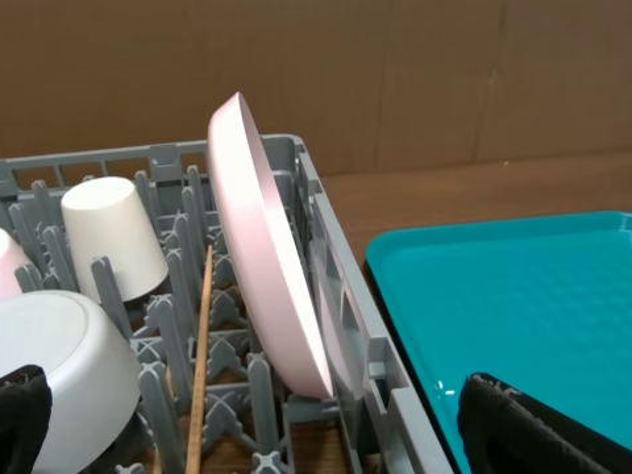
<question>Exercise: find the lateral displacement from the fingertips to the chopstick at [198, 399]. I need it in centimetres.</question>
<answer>Something like 3.6 centimeters left.</answer>
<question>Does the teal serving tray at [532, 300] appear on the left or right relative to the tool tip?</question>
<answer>Easy: right.</answer>
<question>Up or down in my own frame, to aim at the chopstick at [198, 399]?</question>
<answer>Down, as the camera sees it.</answer>
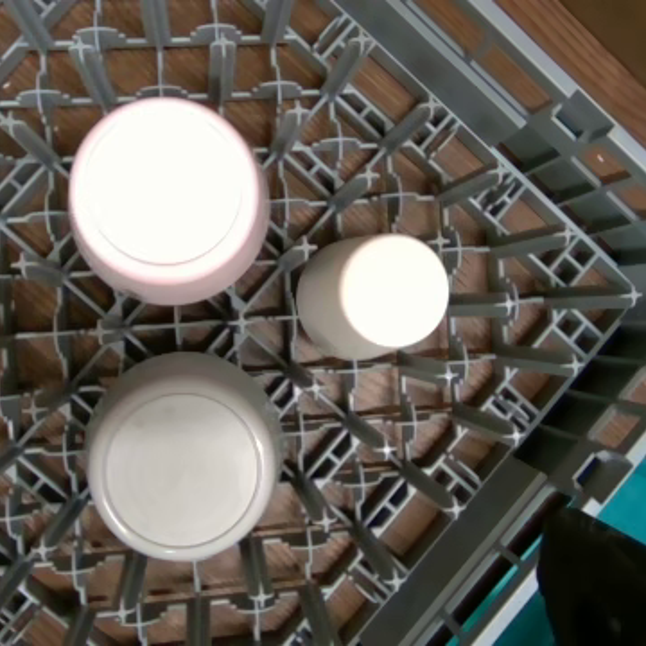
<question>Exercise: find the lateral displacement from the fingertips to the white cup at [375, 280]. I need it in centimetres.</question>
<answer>Something like 5.6 centimeters right.</answer>
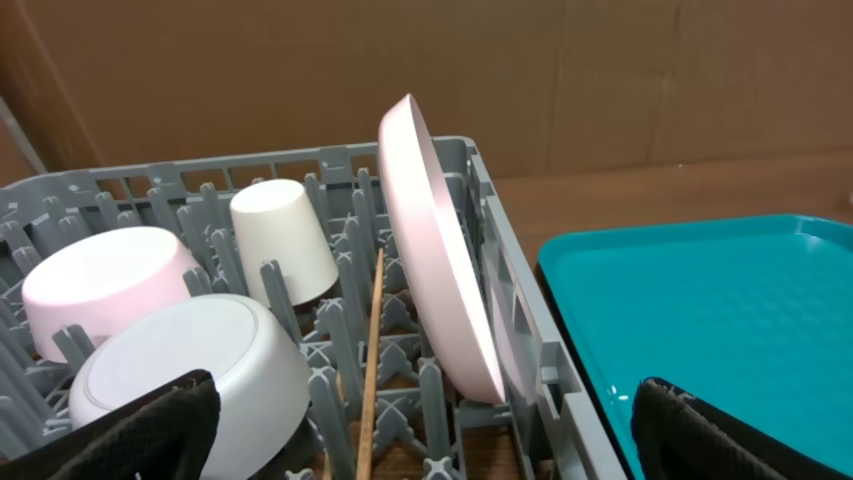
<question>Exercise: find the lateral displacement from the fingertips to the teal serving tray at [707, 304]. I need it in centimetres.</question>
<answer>Something like 22.9 centimeters right.</answer>
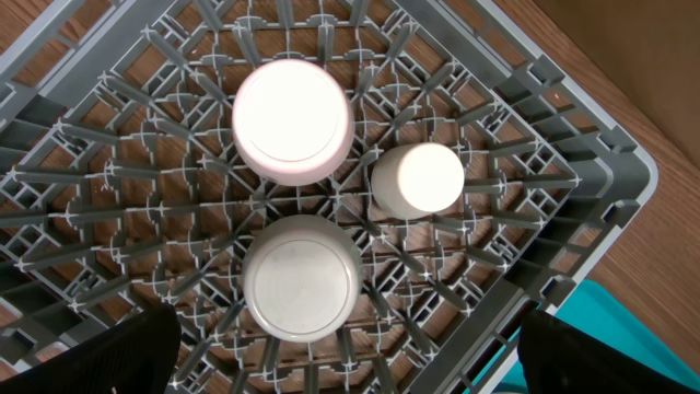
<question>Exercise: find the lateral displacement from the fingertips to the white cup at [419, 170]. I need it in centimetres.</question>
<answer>Something like 5.6 centimeters right.</answer>
